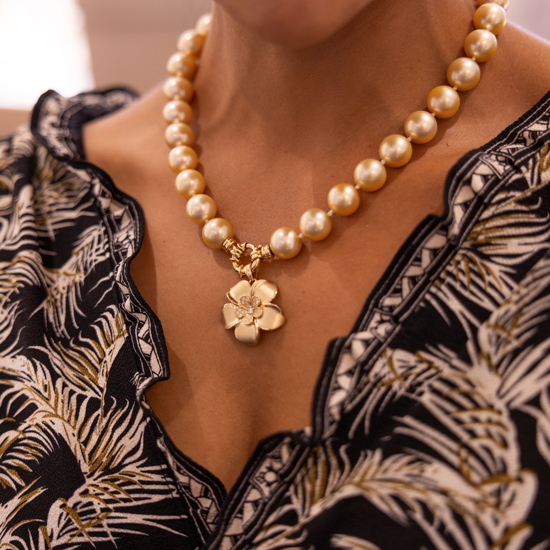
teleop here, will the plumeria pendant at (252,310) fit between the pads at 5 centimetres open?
yes

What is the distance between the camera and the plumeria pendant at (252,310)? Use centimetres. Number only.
27.5

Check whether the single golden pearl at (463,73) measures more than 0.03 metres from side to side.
no

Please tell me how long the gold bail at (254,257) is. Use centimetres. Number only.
1.8

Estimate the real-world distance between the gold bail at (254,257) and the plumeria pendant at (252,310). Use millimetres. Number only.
21

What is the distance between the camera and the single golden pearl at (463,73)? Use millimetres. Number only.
279

